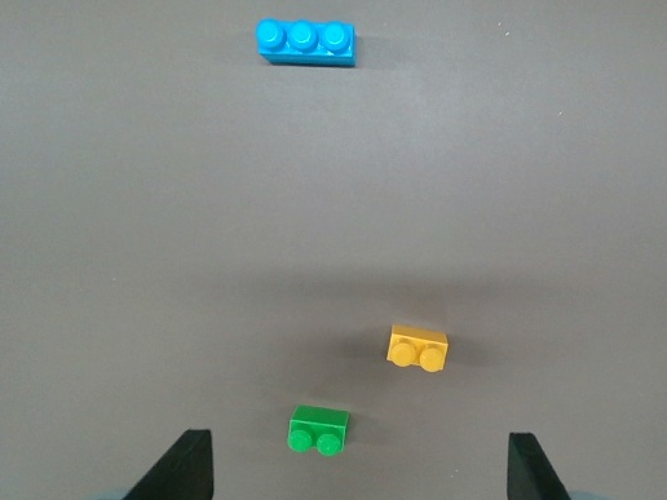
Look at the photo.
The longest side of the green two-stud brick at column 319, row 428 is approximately 2.4 in.
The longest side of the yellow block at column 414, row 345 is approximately 2.4 in.
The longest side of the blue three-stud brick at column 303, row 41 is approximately 3.7 in.
